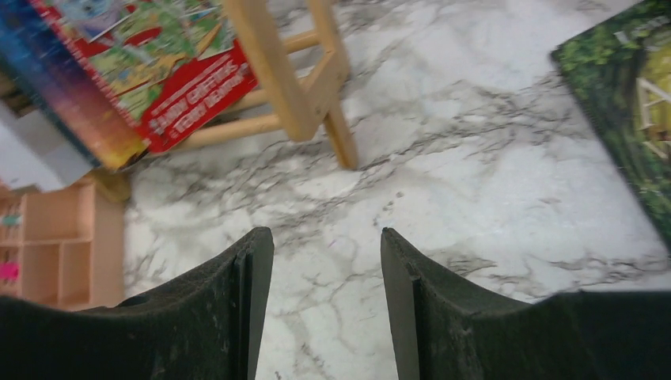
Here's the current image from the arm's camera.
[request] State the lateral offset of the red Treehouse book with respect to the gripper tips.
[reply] 14.8 cm to the left
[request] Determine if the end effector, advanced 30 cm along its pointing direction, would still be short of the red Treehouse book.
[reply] no
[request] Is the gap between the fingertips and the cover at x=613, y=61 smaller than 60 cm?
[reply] yes
